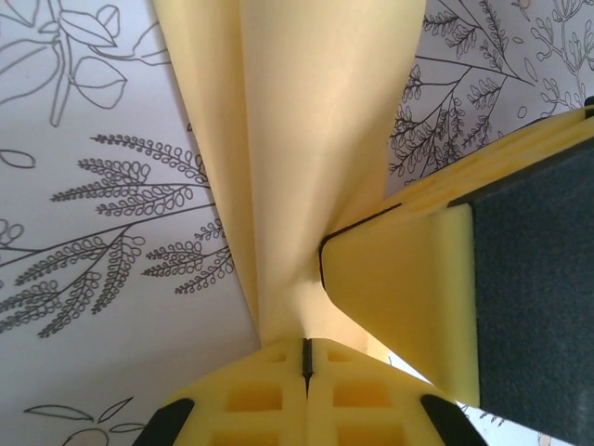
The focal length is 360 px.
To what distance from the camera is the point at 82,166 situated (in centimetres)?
7.0

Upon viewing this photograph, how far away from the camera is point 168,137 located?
0.08 meters

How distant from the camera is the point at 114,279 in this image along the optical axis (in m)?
0.07

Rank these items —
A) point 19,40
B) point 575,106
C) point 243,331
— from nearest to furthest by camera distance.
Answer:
1. point 19,40
2. point 243,331
3. point 575,106

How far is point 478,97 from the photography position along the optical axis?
12.5 centimetres

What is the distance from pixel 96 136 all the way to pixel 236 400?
0.06 m

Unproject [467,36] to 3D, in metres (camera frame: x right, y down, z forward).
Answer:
(0.056, -0.063, 0.121)

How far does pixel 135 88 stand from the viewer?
0.07 metres

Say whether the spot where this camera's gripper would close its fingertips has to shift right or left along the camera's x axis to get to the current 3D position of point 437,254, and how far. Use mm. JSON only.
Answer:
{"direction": "right", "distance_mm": 20}

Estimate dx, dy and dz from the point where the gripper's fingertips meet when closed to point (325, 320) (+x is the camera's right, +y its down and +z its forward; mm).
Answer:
(5, -9, 0)

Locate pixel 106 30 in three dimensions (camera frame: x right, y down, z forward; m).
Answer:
(-0.038, -0.038, 0.070)

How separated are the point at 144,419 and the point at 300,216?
0.184ft

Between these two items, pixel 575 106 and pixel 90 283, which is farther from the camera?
pixel 575 106

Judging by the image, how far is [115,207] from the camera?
0.239ft

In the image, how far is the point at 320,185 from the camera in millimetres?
85

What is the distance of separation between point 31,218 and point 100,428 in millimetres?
45

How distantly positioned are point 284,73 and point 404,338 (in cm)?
5.9

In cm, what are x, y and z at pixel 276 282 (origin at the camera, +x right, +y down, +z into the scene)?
(-0.6, 1.4, 8.6)

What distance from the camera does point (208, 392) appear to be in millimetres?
65

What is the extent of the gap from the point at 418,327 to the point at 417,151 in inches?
2.54

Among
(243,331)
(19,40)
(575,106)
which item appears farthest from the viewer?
(575,106)

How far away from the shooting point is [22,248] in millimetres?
66

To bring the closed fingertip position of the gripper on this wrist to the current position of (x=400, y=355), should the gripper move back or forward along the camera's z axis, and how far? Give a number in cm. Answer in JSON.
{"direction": "back", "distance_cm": 2.3}

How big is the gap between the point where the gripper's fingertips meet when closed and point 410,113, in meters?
0.08

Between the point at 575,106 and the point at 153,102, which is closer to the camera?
the point at 153,102

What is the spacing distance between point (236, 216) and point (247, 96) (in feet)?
0.09
